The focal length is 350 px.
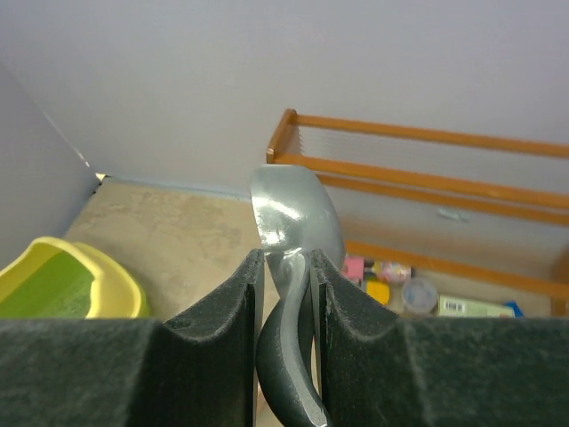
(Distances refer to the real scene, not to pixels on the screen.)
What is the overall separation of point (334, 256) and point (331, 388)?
109mm

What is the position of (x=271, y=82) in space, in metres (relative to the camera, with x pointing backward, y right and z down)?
(-0.568, -0.031, -0.221)

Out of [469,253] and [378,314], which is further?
[469,253]

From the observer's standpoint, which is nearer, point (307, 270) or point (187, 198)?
point (307, 270)

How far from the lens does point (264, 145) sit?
0.691m

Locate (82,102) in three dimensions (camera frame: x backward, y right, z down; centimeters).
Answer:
(-74.1, -44.7, -24.8)

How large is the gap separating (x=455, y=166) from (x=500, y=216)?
4.49 inches

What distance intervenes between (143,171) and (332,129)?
574 millimetres

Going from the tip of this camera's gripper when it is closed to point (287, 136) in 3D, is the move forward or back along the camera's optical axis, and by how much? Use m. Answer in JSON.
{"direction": "forward", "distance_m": 0.373}

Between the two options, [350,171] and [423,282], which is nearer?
[350,171]

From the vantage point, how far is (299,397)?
9.4cm

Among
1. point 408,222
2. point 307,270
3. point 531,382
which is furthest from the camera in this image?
point 408,222

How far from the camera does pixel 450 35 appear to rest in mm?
434

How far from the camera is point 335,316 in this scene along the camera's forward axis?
0.256 feet

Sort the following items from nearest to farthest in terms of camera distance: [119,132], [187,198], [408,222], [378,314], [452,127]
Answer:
[378,314] → [452,127] → [408,222] → [119,132] → [187,198]

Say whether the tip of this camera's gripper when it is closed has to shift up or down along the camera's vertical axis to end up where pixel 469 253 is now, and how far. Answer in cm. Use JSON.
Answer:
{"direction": "down", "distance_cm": 5.2}

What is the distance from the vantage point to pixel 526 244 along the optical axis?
60.4 centimetres

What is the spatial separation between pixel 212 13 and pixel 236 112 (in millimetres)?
174

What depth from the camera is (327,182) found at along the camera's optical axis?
638mm

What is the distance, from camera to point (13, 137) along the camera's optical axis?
2.456 ft

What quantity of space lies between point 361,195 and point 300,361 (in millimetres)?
534

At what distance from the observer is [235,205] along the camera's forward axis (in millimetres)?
838

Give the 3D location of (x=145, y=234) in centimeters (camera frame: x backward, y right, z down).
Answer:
(-82.2, -34.3, 3.8)

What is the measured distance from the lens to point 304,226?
0.172 meters

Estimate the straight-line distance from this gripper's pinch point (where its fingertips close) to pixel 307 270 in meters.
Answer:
0.011

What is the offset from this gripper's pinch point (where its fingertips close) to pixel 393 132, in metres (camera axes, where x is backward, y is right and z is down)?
(-0.344, 0.147, -0.138)

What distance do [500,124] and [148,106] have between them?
62.9 cm
